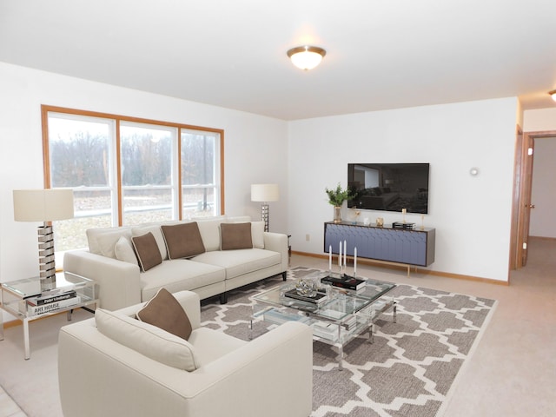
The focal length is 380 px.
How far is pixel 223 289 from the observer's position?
4.26m

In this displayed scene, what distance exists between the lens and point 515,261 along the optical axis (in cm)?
607

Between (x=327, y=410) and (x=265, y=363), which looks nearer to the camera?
(x=265, y=363)

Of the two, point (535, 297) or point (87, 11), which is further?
point (535, 297)

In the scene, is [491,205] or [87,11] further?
[491,205]

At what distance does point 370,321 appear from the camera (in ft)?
10.8

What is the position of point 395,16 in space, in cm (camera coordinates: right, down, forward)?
(78, -128, 253)

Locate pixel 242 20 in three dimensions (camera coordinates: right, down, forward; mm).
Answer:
(-240, -1286, 2592)

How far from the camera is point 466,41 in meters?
2.95

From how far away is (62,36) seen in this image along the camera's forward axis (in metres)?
2.90

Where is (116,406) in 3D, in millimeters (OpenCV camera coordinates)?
(-702, 861, 1651)

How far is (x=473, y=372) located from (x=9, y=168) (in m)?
4.42

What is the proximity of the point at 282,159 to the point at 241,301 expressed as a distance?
10.9 ft

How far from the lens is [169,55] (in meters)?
3.32

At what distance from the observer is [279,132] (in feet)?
22.7

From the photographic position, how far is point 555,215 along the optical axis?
858 centimetres

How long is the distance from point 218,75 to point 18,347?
3.11 m

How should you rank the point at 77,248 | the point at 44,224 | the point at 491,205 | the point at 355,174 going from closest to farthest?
the point at 44,224 → the point at 77,248 → the point at 491,205 → the point at 355,174

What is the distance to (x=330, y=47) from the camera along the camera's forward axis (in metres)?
3.10

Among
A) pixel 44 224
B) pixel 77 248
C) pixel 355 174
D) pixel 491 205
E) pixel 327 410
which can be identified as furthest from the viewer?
pixel 355 174

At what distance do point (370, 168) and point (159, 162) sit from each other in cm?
325

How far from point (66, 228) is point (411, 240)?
4.43 meters

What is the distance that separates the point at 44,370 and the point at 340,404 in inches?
86.9
